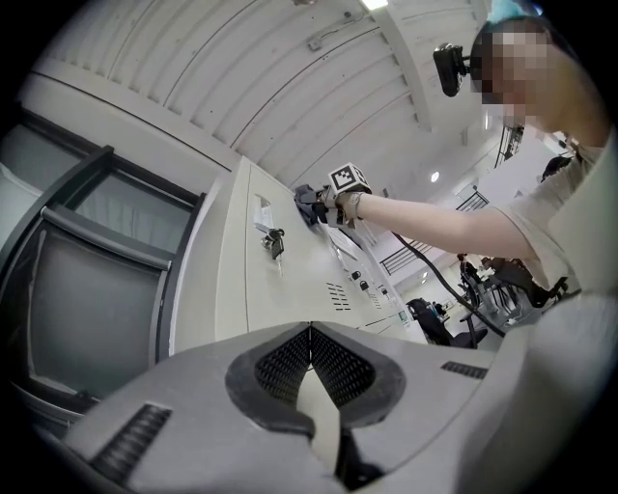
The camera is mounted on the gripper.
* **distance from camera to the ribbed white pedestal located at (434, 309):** Ribbed white pedestal not visible
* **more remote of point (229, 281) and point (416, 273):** Point (416, 273)
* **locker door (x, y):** (291, 290)
